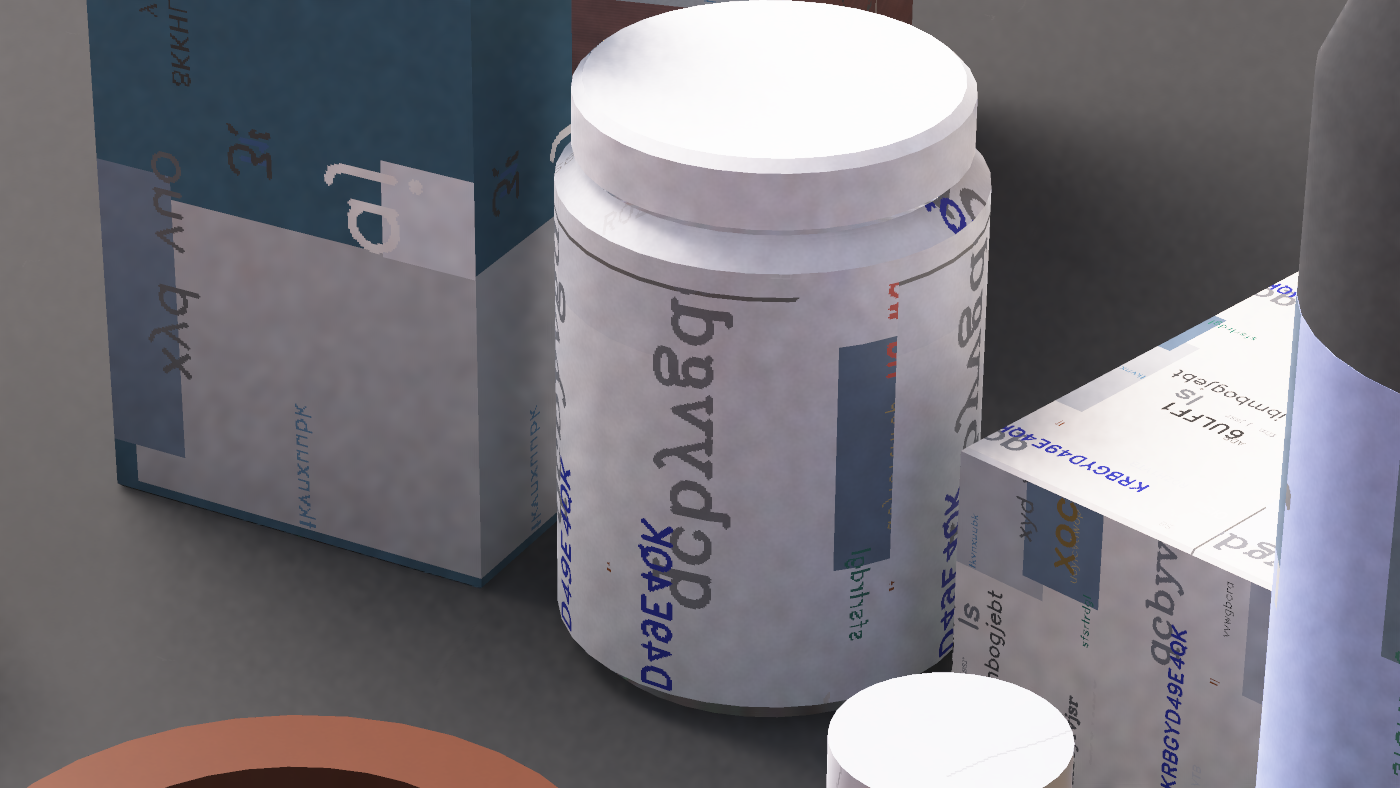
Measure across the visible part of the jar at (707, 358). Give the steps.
Actual size ≈ 7.9 cm
Edges: (555, 358), (983, 358)
Size in pixels = 983 - 555 = 428 px
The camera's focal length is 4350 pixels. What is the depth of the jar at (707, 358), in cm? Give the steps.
Distance from the camera = focal length · actual size / size in pixels = 4350 · 7.9 / 428 = 80.3 cm
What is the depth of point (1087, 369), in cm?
93.8
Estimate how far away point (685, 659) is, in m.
0.81
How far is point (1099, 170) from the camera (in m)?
1.03
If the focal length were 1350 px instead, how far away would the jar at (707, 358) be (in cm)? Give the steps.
Distance from the camera = focal length · actual size / size in pixels = 1350 · 7.9 / 428 = 24.9 cm
